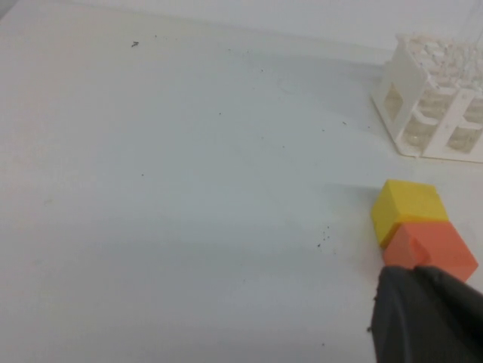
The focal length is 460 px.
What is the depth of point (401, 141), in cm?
43.4
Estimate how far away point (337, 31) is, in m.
0.61
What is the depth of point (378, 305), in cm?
11.6
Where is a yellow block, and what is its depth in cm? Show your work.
Location: (403, 200)
Opposite edges: (373, 219), (436, 191)
Size in the image = √((436 - 373)² + (219 - 191)²) = 69 px
True size ≈ 4.8 cm
Distance = focal length × true size / size in the image = 460 × 4.8 / 69 = 32.0 cm
